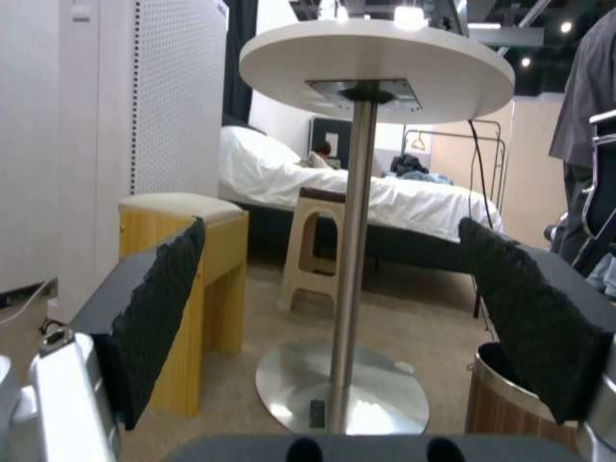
The depth of pixel 243,108 is 3059 mm.
Pixel 467,90 and pixel 56,196 differ in depth, and the closer of them is pixel 467,90.
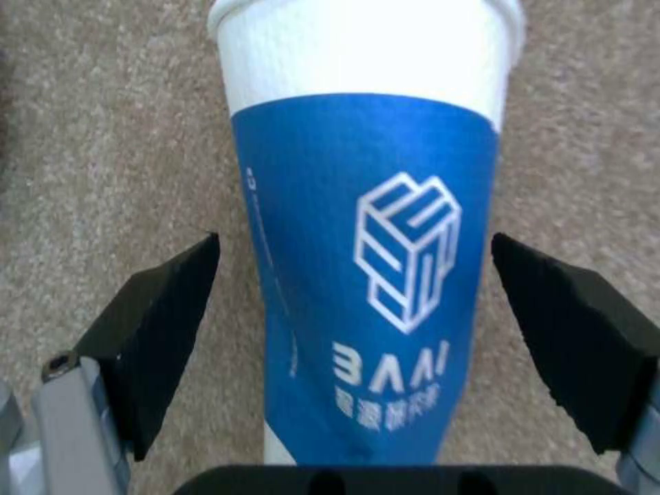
The depth of pixel 80,159 is 156 mm.
Pixel 310,40 and pixel 214,211 differ in depth, and the closer of them is pixel 310,40.
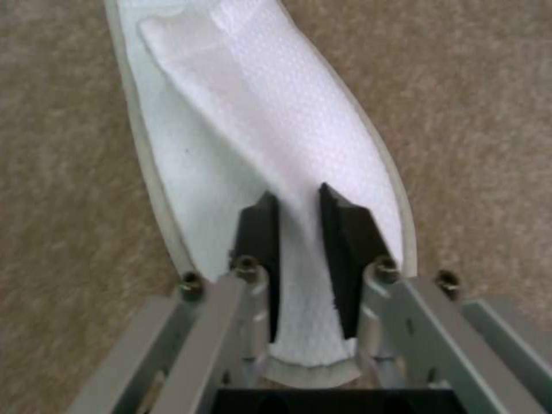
The depth of pixel 18,23 is 163 mm.
Pixel 188,210 and pixel 473,45 differ in depth, and the closer of them is pixel 188,210.
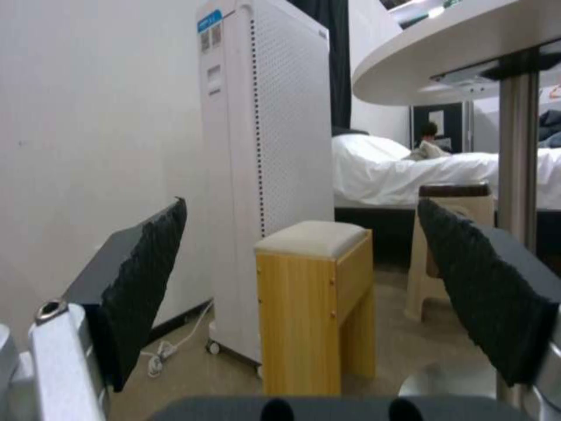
The depth of pixel 224,222 is 1101 mm.
Pixel 415,168 and pixel 176,189 differ in depth, and the closer of them is pixel 176,189.
